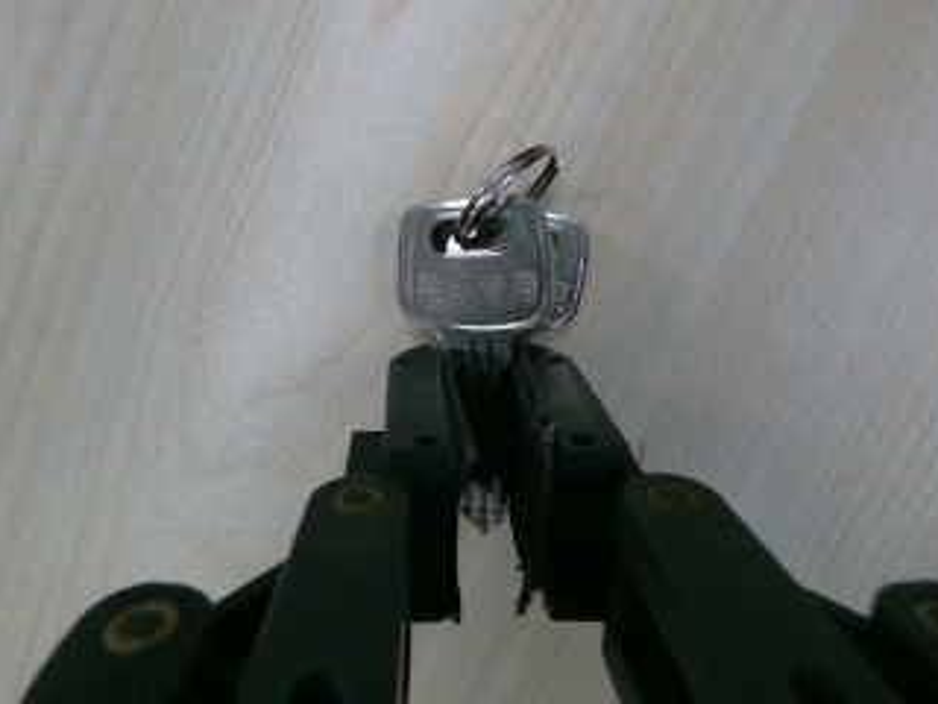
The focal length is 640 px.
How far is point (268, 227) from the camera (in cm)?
11.5
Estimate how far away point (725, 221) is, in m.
0.110
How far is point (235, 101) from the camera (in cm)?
11.3
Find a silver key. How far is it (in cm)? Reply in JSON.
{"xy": [473, 291], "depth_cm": 9.5}
